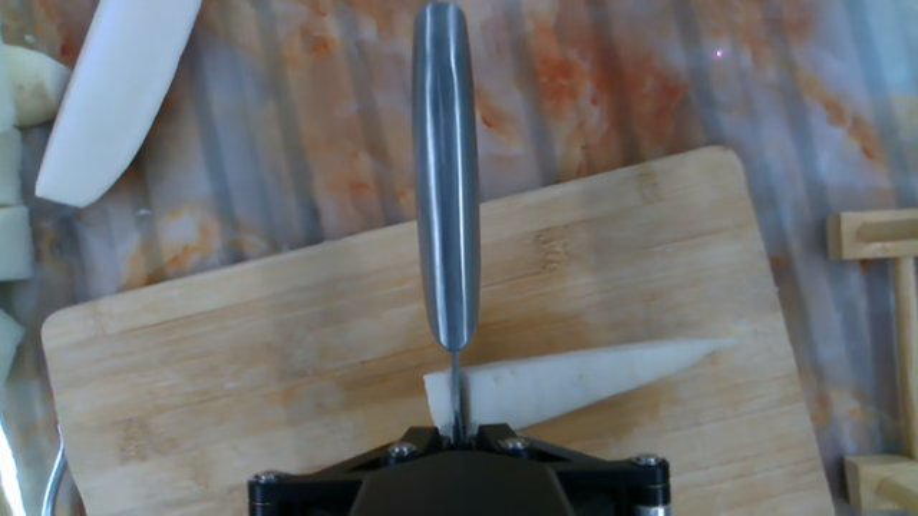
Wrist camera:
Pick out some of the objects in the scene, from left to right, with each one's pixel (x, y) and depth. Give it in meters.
1. white radish piece: [10, 139], 0.316 m
2. white radish piece: [12, 333], 0.316 m
3. white radish piece: [16, 245], 0.317 m
4. white radish piece: [39, 80], 0.310 m
5. wooden cutting board: [169, 396], 0.306 m
6. white radish piece: [521, 393], 0.263 m

